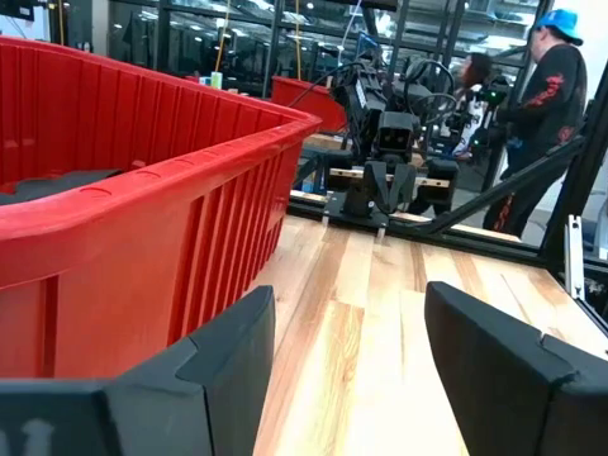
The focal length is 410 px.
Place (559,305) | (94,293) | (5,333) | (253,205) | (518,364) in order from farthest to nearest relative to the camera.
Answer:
(559,305), (253,205), (94,293), (5,333), (518,364)

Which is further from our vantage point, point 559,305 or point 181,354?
point 559,305

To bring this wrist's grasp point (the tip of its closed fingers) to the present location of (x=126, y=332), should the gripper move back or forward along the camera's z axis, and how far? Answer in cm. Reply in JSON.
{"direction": "forward", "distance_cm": 9.9}

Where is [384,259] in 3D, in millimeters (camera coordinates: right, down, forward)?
(130, 50, 659)

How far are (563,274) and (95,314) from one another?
0.76m

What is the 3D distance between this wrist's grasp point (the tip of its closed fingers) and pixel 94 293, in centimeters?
11.6

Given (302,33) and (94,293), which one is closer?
(94,293)

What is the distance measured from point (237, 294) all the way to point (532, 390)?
0.40 meters

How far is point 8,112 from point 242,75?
4458 millimetres

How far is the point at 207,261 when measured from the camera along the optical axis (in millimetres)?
297

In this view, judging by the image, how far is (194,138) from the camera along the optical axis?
24.64 inches

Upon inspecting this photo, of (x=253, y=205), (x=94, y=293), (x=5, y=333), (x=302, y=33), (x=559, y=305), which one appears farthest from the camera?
(x=302, y=33)

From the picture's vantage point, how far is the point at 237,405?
0.234 ft

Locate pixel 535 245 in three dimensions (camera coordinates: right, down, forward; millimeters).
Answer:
(478, 35, 829)

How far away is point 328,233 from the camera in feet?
2.42

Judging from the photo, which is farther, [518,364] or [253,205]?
[253,205]

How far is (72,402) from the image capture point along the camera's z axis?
0.04m

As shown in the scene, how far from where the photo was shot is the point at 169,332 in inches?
10.81

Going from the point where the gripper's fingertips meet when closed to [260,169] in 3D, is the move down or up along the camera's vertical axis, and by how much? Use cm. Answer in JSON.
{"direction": "up", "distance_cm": 7.2}

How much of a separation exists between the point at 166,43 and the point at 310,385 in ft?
17.26

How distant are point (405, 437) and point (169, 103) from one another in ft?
1.78

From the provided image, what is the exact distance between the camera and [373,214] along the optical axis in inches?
31.09

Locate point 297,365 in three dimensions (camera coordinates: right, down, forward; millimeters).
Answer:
(-6, 128, 382)

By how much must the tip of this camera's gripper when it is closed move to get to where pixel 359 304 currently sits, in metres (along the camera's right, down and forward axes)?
(0.055, 0.075, 0.397)

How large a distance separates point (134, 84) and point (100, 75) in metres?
0.06

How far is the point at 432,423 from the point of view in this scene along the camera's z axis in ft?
1.10

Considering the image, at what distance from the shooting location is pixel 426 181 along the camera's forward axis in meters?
0.59
